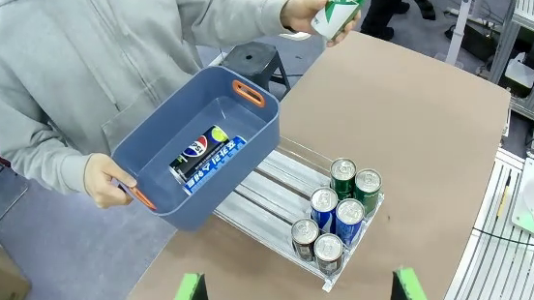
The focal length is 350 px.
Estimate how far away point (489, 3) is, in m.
2.70
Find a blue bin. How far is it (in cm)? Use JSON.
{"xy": [218, 98], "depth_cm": 74.9}
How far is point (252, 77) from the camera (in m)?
1.71
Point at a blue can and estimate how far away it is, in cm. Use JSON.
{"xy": [349, 212], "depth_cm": 62.2}
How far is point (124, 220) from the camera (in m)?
1.80
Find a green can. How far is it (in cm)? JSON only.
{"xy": [369, 181], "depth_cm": 65.1}
